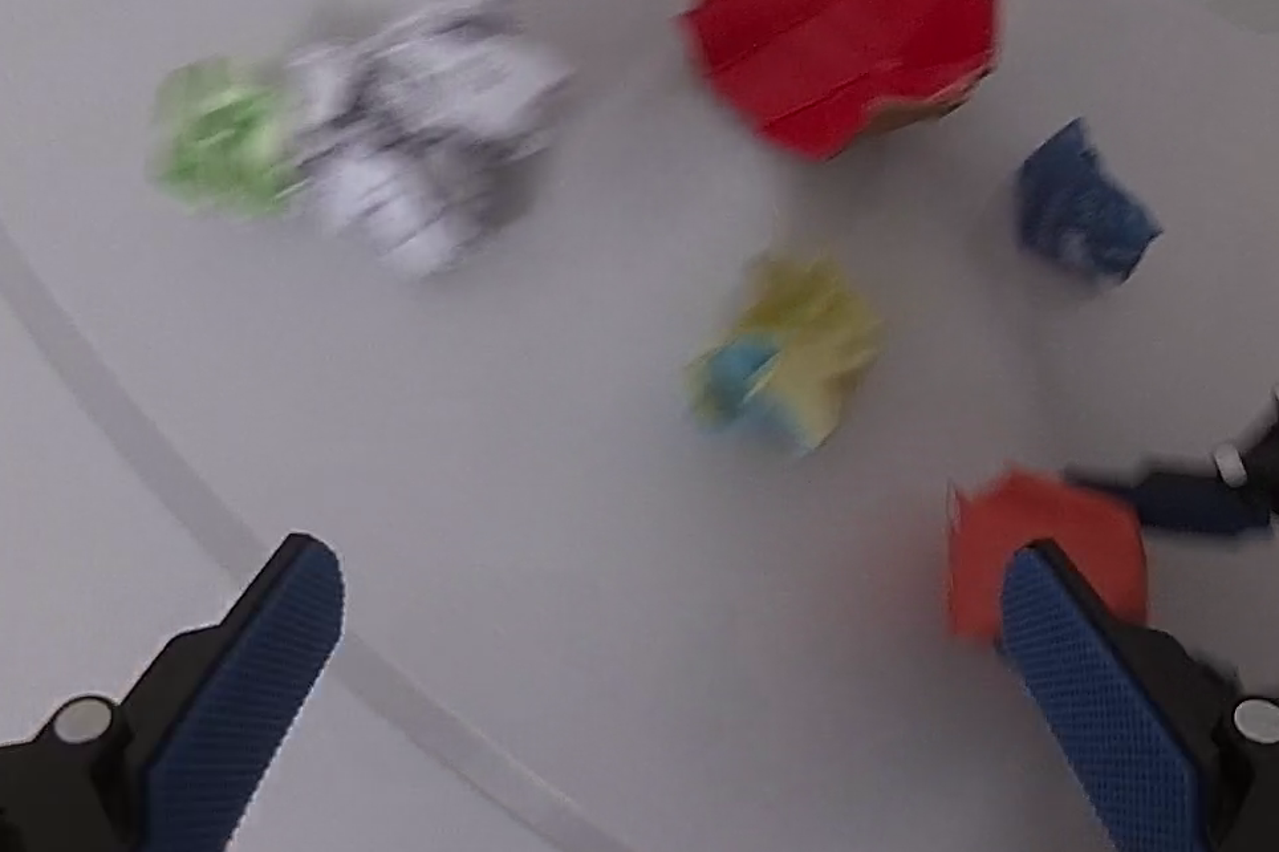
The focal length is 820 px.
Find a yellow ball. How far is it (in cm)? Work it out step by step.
Position in the image: (792, 356)
Edge pixels: (733, 319), (850, 395)
Size in pixels = √((850 − 733)² + (395 − 319)²) = 140 px
Real size ≈ 3.4 cm
Depth = focal length × real size ÷ size in pixels = 820 × 3.4 ÷ 140 = 19.9 cm
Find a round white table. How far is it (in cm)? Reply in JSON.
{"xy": [20, 474], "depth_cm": 15.8}
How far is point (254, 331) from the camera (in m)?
0.184
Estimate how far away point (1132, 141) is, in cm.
27.2
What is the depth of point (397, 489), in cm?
18.0
